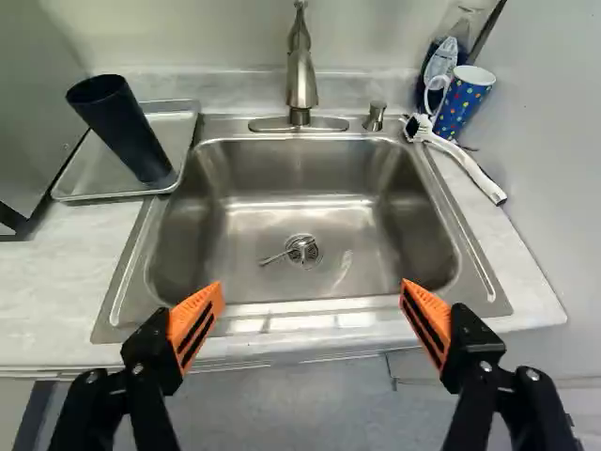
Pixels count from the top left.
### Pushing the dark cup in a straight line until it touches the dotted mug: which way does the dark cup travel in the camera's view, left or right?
Right

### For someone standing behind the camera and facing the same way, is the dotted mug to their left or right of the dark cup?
Right

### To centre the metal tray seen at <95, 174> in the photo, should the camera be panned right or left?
Left

